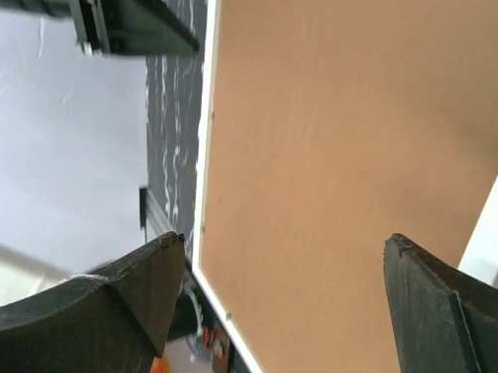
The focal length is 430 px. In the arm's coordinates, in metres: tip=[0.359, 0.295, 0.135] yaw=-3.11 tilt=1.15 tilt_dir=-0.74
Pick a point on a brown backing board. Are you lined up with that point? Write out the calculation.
Brown backing board: at (381, 42)
Spot straight below the gripper: (467, 205)
Error right in the image: about -0.059 m
Error up in the image: about 0.083 m
Image right, in the arm's axes = (cos(yaw), sin(yaw)) = (cos(-3.11), sin(-3.11)) = (-1.000, -0.032)
Image up, in the arm's axes = (-sin(yaw), cos(yaw)) = (0.032, -1.000)
Move = error right * image right + error up * image up = -0.059 * (-1.000, -0.032) + 0.083 * (0.032, -1.000) = (0.062, -0.081) m
Target = tip + move = (0.359, 0.295) + (0.062, -0.081) = (0.421, 0.214) m
Length of the move = sqrt(0.062^2 + (-0.081)^2) = 0.102 m
Lined up (within 0.02 m)? 0.102 >= 0.02, so no
